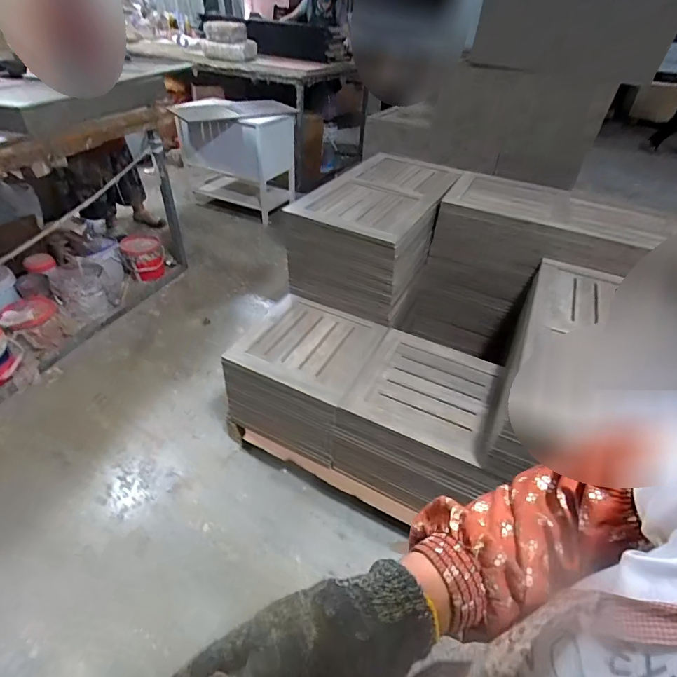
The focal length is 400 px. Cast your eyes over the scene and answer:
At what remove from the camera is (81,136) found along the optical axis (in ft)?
4.461

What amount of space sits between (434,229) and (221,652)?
1.365 metres

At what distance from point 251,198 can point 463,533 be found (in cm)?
261.3

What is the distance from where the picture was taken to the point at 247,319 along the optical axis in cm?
194.6

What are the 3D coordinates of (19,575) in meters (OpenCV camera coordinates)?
(-0.812, 0.603, 1.014)

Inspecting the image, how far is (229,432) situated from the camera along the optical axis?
141.8 cm

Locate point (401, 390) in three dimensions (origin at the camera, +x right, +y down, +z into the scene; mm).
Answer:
(178, 144, 1115)

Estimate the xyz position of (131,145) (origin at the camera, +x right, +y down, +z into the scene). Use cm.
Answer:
(-113.3, -105.6, 217.8)

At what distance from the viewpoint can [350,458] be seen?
1.145 metres

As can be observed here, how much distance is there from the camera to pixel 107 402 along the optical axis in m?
1.477

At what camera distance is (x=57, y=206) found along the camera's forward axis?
1.967 m

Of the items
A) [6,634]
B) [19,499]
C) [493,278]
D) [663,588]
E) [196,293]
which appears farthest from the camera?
[196,293]

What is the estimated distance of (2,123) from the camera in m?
1.228

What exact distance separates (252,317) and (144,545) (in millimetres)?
1087

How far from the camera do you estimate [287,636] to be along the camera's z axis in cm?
20.4

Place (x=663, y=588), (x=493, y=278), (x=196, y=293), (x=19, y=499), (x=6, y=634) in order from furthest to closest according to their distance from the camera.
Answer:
(x=196, y=293), (x=493, y=278), (x=19, y=499), (x=6, y=634), (x=663, y=588)

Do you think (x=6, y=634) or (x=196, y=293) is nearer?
(x=6, y=634)

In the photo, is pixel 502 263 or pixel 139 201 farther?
pixel 139 201

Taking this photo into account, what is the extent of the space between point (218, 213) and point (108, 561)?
81.50 inches

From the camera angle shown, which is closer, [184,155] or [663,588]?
[663,588]

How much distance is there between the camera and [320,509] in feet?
4.139

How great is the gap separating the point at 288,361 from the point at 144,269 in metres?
1.216

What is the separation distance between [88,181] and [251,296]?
98.9cm
